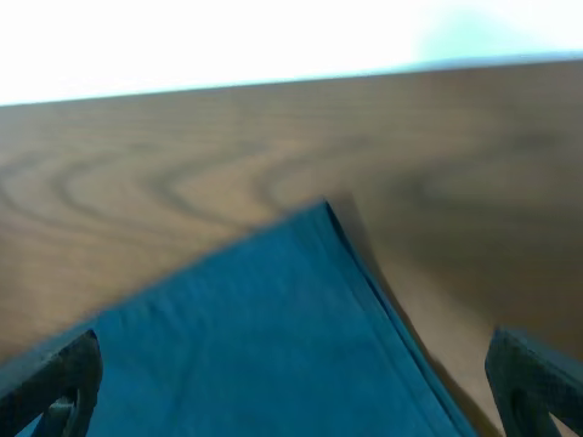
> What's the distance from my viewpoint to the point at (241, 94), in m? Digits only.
0.341
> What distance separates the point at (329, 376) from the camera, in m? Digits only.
0.234
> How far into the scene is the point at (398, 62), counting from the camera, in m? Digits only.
0.292
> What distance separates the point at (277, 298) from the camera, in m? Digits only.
0.261
